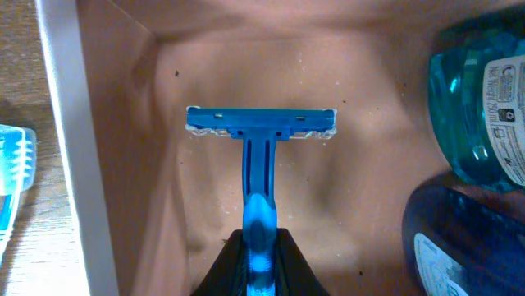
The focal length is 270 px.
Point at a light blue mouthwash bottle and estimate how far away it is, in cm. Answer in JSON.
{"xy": [477, 80], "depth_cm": 12.0}
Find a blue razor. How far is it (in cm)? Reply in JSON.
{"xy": [261, 127], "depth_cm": 8.7}
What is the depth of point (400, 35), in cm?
15.3
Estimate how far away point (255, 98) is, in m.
0.15
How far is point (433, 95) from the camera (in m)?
0.15
